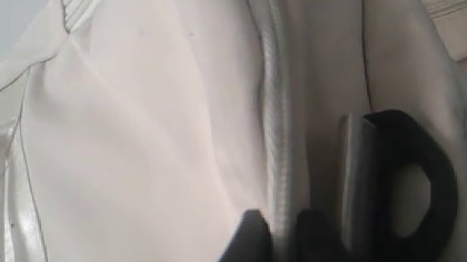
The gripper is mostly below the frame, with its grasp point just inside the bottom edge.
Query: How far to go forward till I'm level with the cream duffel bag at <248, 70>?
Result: About 26 mm, forward only.
